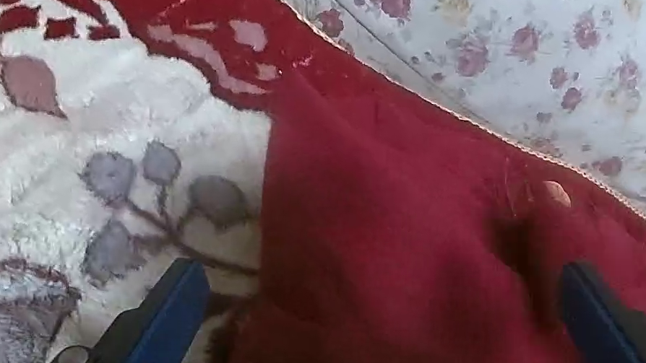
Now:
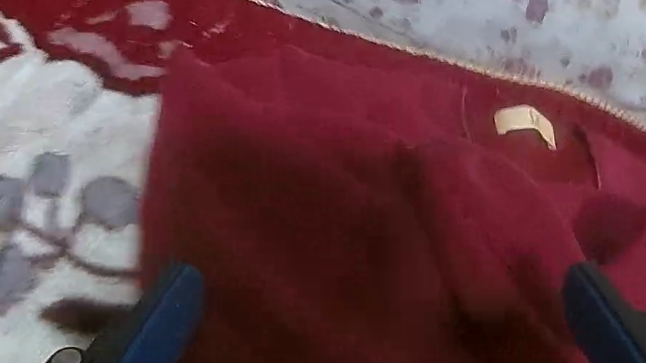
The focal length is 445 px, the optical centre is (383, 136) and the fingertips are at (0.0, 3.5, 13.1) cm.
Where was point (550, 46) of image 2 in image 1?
[576, 133]
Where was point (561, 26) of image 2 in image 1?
[588, 117]
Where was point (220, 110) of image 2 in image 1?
[342, 143]
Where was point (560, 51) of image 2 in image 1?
[583, 139]
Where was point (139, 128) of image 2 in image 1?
[243, 139]
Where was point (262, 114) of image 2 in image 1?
[368, 151]
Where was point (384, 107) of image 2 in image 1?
[451, 164]
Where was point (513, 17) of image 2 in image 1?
[551, 103]
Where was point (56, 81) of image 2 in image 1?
[166, 76]
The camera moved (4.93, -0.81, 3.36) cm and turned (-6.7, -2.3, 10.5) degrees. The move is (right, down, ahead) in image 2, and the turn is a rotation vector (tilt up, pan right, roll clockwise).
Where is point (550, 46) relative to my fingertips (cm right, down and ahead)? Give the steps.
Match in image 1: (576, 133)
Lens distortion: too large to triangulate
Depth by eye ≈ 33.0 cm
Right of the camera ≈ 13.3 cm
Down from the camera ≈ -7.2 cm
From the fingertips = (right, down, depth) - fingertips = (13.3, -7.2, 33.0) - (0.0, 3.5, 13.1) = (13.3, -10.7, 19.9) cm
If I closed now, would that point be between the fingertips? no
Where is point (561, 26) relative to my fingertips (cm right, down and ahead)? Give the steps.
Match in image 1: (588, 117)
Lens distortion: too large to triangulate
Depth by eye ≈ 32.2 cm
Right of the camera ≈ 14.0 cm
Down from the camera ≈ -8.7 cm
From the fingertips = (right, down, depth) - fingertips = (14.0, -8.7, 32.2) - (0.0, 3.5, 13.1) = (14.0, -12.2, 19.1) cm
If I closed now, would that point be between the fingertips? no
